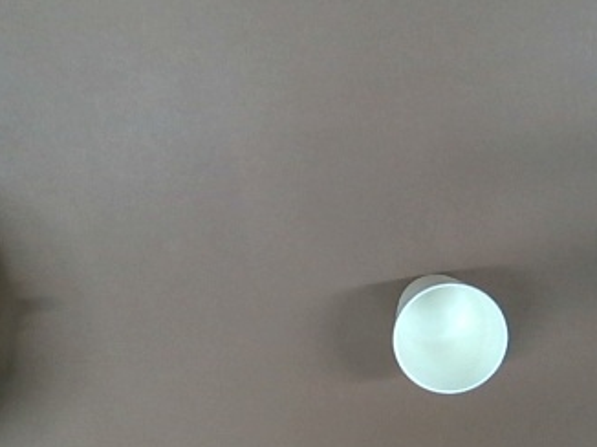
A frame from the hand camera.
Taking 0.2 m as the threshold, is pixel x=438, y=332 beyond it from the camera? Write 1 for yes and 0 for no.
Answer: 1
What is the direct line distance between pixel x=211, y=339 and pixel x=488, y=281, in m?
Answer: 0.224 m.
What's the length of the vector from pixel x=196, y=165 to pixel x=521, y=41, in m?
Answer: 0.260 m.
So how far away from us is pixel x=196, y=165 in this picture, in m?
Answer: 0.550 m.
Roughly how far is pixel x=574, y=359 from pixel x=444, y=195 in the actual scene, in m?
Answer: 0.170 m.
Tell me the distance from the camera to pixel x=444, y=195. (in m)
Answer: 0.542 m.
